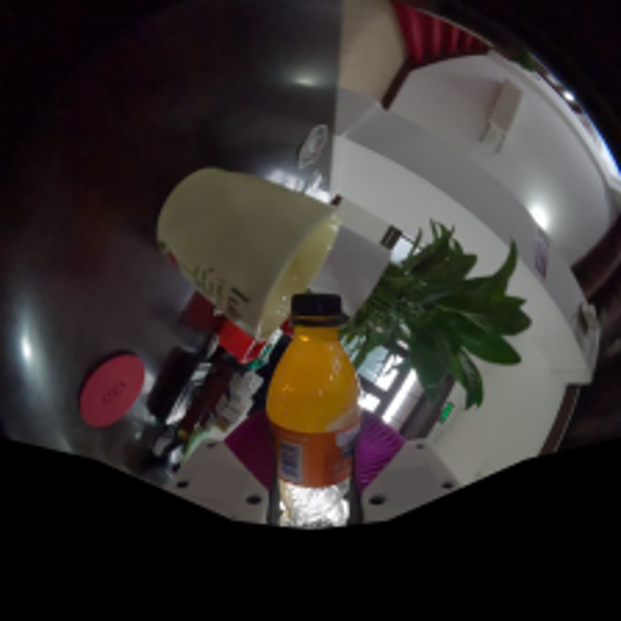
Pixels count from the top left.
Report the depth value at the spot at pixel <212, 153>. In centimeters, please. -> 12.7 centimeters
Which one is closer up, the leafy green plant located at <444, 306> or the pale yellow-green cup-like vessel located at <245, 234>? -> the pale yellow-green cup-like vessel
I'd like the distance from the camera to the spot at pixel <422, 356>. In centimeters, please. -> 41.0 centimeters
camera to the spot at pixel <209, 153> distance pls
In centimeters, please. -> 12.4 centimeters
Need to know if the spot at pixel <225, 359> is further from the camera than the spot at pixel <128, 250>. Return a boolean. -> true
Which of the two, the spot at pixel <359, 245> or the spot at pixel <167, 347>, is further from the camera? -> the spot at pixel <359, 245>
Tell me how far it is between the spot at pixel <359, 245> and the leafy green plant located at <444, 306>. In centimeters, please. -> 19.6 centimeters
